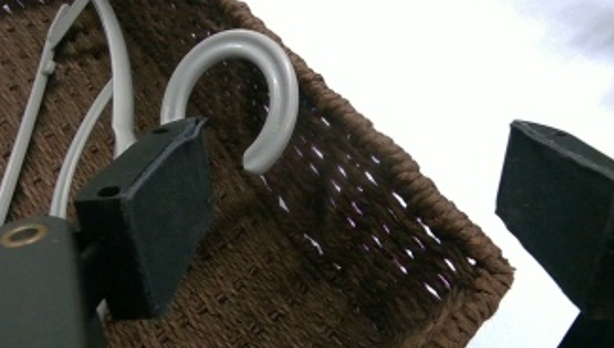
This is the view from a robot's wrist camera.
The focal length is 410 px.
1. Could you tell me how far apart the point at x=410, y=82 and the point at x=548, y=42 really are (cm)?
17.2 cm
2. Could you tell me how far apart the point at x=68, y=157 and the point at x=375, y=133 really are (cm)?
20.5 cm
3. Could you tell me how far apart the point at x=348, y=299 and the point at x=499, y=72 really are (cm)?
25.5 cm
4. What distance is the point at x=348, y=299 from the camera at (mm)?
231 mm
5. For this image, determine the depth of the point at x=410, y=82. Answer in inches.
13.3 in
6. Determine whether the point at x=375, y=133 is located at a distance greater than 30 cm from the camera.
no
